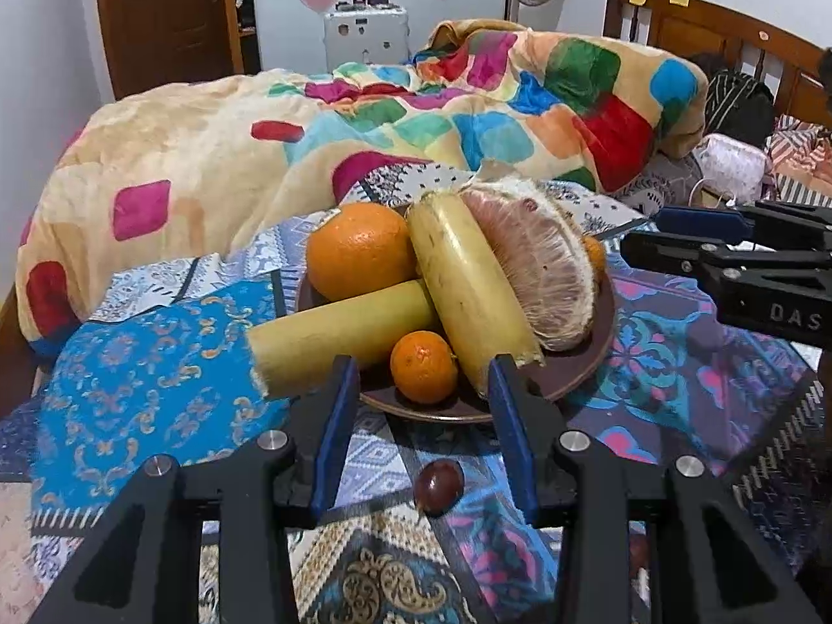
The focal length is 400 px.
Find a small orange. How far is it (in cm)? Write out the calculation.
Position in the image: (422, 363)
Opposite edges: (412, 332), (435, 402)
Span in the image = √((435 - 412)² + (402 - 332)²) = 74 px
True span ≈ 3.3 cm
Depth = focal length × true span / span in the image = 400 × 3.3 / 74 = 17.8 cm
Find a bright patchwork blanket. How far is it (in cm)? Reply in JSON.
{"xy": [172, 171], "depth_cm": 45.0}
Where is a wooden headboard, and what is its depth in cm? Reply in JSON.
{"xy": [683, 26], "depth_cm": 101.4}
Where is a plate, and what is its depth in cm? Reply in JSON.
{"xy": [565, 372], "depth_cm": 18.4}
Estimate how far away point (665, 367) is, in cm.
20.1
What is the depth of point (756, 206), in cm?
16.1
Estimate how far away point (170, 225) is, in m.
0.403
